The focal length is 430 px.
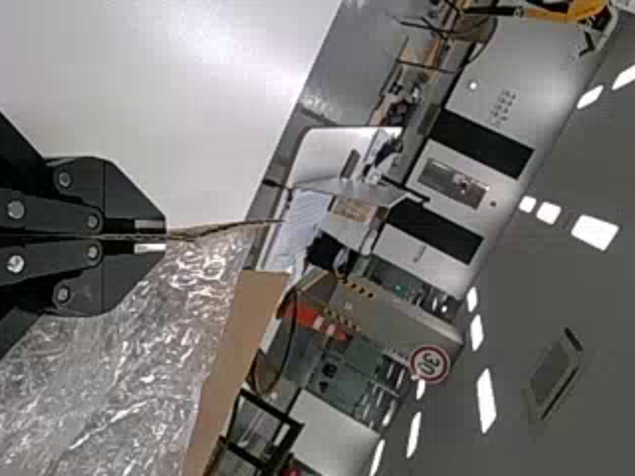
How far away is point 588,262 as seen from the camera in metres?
4.41

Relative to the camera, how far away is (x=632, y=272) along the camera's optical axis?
3456 mm

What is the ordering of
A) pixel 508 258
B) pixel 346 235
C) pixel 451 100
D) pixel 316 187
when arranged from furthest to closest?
pixel 451 100 > pixel 508 258 > pixel 346 235 > pixel 316 187

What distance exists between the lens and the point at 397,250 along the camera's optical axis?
423.04 inches

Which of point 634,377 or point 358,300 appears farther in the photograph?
point 358,300

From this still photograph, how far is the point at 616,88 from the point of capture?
668.7 centimetres

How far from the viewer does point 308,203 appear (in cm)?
118.3

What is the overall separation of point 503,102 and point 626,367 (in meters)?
7.89

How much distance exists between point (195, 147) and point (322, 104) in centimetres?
292.9

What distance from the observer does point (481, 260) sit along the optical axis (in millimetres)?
10093

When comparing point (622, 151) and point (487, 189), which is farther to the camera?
point (487, 189)

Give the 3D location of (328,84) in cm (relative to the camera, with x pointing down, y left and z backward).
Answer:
(-112.1, -8.2, -311.6)

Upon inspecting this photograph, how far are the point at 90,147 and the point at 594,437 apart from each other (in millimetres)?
3587

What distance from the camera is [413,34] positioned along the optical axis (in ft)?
14.29

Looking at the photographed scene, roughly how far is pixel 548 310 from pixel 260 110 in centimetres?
520.6

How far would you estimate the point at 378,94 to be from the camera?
4.25m

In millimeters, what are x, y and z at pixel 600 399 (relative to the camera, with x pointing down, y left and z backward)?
(1182, -2062, -3014)

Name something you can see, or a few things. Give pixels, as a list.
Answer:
- bubble wrap (126, 367)
